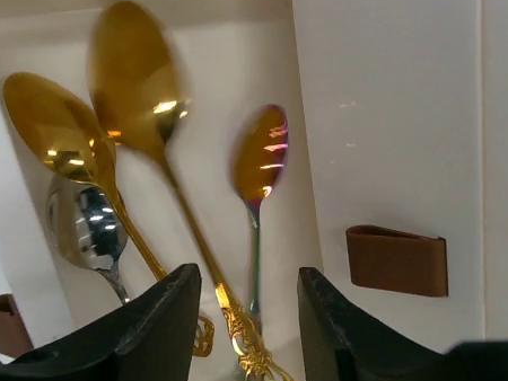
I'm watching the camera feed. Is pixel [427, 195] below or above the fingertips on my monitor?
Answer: above
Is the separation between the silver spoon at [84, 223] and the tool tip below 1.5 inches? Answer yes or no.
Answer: no
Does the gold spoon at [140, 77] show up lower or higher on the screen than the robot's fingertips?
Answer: higher
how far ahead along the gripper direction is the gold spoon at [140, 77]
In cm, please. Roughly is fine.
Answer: approx. 9 centimetres
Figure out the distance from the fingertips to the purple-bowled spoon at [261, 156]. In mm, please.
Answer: approx. 105 millimetres
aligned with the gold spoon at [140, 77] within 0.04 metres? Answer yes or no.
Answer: no
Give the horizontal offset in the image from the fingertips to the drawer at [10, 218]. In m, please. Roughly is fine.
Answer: 0.07 metres to the left
